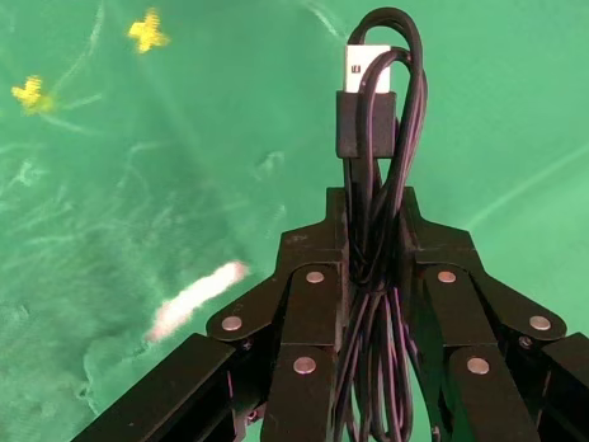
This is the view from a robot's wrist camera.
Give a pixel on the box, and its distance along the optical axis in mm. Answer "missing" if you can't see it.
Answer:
missing
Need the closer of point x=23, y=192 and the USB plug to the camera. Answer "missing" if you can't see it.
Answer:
The USB plug
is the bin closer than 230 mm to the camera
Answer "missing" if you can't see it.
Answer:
missing
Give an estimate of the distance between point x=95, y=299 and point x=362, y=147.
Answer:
Roughly 147 mm
